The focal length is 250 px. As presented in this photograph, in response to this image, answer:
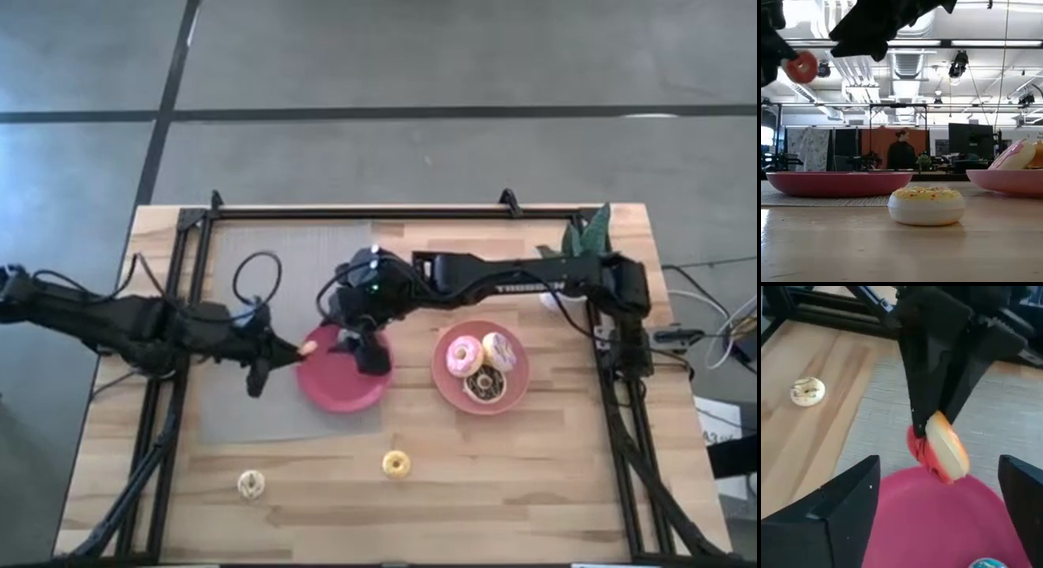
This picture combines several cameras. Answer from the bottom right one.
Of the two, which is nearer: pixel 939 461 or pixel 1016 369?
pixel 939 461

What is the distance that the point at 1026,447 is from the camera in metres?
0.342

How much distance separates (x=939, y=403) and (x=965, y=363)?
2.9cm

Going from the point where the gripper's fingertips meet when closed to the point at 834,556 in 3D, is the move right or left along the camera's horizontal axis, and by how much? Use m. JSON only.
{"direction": "left", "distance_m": 0.035}

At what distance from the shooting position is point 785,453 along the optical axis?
35.2 cm

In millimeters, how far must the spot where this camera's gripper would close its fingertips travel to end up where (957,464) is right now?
33

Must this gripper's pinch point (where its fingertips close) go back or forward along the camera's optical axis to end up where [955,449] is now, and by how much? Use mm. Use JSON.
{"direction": "forward", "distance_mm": 30}

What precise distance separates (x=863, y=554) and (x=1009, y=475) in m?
0.060

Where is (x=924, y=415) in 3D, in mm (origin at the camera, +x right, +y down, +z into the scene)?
(13, -7, 147)

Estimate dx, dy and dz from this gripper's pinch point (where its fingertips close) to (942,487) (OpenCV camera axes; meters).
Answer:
(0.029, 0.054, 0.193)

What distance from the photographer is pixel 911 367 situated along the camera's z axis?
0.516 feet

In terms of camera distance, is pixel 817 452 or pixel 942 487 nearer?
pixel 942 487

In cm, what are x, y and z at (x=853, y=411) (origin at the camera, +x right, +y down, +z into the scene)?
(-7.1, -2.3, 38.6)

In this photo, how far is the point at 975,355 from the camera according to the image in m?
0.150

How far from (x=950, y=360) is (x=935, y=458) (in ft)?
0.211

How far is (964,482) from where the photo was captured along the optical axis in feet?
0.962

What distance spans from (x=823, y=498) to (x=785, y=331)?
0.503m

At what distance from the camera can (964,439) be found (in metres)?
0.353

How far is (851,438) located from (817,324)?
0.265 metres

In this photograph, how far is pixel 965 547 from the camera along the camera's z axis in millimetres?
272

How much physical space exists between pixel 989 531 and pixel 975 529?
15mm

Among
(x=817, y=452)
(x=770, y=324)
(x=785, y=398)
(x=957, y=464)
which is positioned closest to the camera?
(x=957, y=464)

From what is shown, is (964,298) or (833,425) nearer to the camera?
(964,298)

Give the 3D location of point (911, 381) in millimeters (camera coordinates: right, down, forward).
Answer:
(6, -28, 156)

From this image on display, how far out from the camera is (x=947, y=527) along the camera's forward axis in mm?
284

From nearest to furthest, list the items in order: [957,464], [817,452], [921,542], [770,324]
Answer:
[957,464], [921,542], [817,452], [770,324]

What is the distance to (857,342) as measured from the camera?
1.533ft
